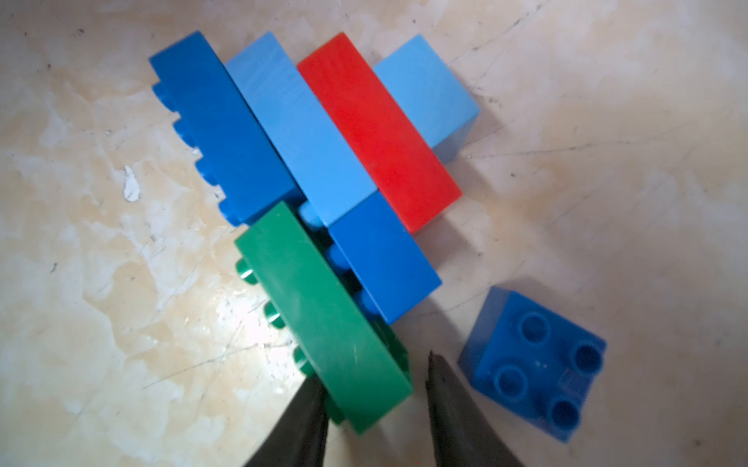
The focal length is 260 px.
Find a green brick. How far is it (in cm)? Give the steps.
Location: (323, 323)
Edge pixels: (247, 230), (394, 406)
Size in pixels = √((394 − 247)² + (406 − 230)²) = 229 px
Physical size ≈ 6.6 cm
Distance = focal length × physical size ÷ size in pixels = 260 × 6.6 ÷ 229 = 7.5 cm
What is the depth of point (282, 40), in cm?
12.5
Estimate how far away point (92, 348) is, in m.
0.11
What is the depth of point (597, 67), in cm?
11.3
